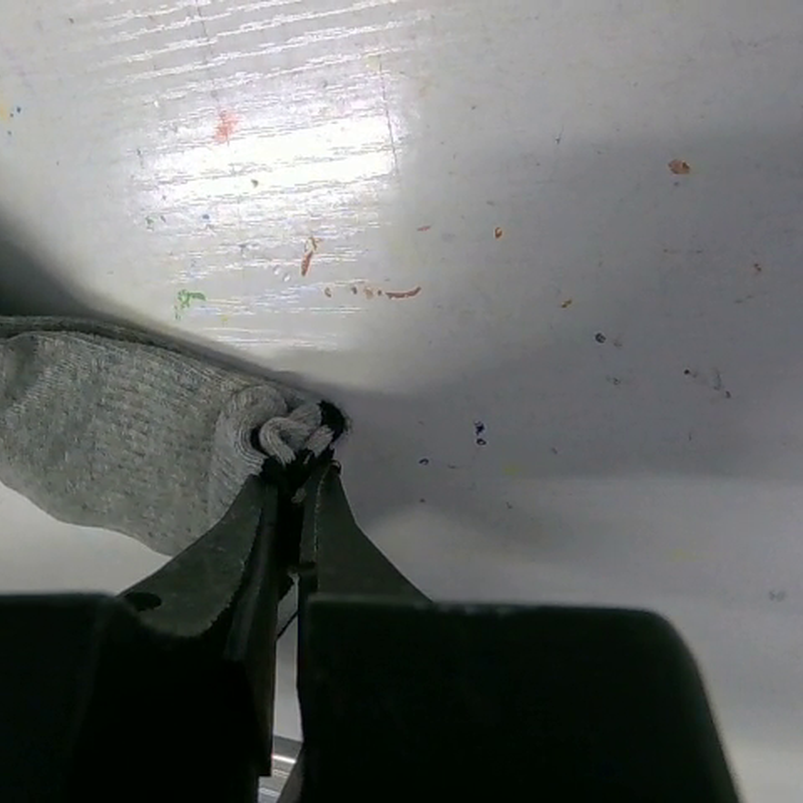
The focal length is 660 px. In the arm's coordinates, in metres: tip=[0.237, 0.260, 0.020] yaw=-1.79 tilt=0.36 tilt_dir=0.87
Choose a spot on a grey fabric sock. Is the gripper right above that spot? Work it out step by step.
Grey fabric sock: at (119, 430)
Going straight down, the gripper lands at: (315, 443)
Offset right in the image ~ -0.049 m
Offset up in the image ~ -0.003 m
Image right, in the arm's axes = (cos(yaw), sin(yaw)) = (cos(-1.79), sin(-1.79)) = (-0.217, -0.976)
Image up, in the arm's axes = (-sin(yaw), cos(yaw)) = (0.976, -0.217)
Move = offset right * image right + offset up * image up = -0.049 * (-0.217, -0.976) + (-0.003) * (0.976, -0.217) = (0.008, 0.048) m
New position = tip + move = (0.237, 0.260) + (0.008, 0.048) = (0.245, 0.308) m
Length of the move = sqrt(0.008**2 + 0.048**2) = 0.049 m
Lined up (within 0.02 m)? 0.049 >= 0.02, so no
